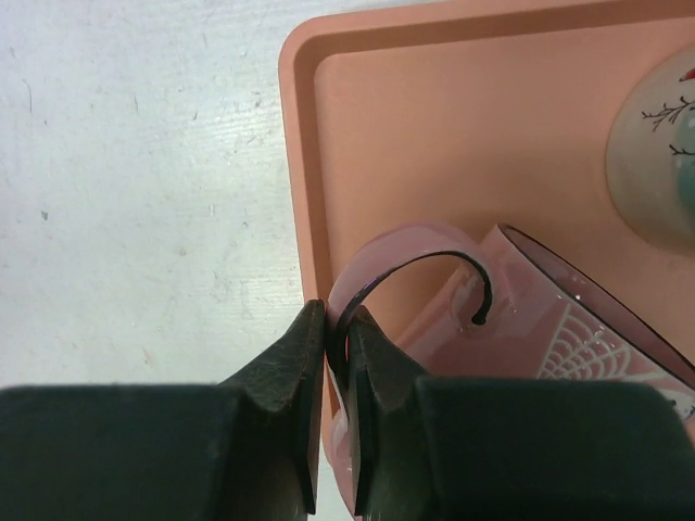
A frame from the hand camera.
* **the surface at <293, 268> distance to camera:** 24 centimetres
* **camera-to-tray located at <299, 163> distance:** 19 centimetres
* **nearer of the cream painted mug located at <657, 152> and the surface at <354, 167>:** the cream painted mug located at <657, 152>
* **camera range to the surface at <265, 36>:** 22 centimetres
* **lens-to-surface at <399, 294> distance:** 22 centimetres
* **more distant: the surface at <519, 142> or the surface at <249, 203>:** the surface at <249, 203>
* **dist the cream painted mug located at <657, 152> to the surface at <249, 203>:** 19 centimetres
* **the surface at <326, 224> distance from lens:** 21 centimetres
